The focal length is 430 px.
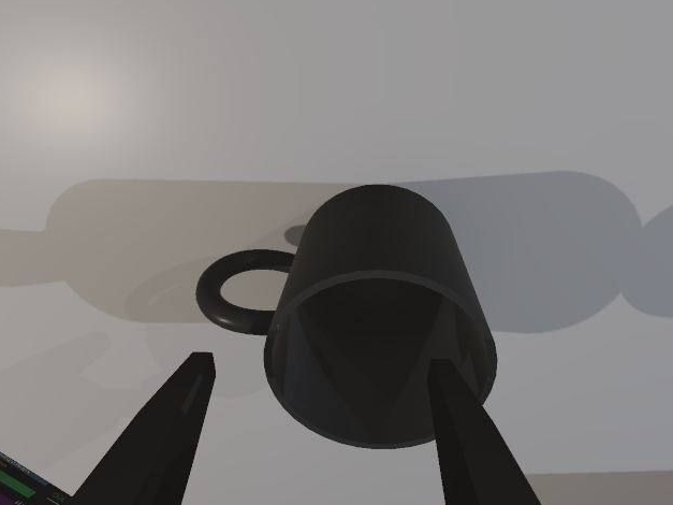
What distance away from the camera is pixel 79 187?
225 millimetres

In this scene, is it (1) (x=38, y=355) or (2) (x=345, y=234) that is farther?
(1) (x=38, y=355)

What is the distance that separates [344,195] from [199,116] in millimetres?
77

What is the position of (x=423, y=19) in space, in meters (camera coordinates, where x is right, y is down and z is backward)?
(0.036, -0.095, -0.178)

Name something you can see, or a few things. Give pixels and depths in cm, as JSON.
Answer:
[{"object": "mug", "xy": [367, 326], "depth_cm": 24.1}]

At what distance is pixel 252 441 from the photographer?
0.304 meters

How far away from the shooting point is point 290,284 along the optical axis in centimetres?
16.1

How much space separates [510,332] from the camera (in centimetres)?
24.5

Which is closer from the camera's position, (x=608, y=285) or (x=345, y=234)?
(x=345, y=234)

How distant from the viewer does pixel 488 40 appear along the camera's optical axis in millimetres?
179

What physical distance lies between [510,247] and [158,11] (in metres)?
0.196

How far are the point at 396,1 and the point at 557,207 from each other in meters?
0.120

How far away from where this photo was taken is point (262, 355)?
267mm

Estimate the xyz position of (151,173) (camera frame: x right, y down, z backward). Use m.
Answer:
(-0.093, -0.040, -0.218)

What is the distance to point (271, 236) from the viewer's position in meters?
0.229

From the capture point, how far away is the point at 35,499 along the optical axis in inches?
56.68

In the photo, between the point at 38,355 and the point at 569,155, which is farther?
the point at 38,355

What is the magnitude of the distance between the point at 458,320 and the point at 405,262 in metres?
0.070
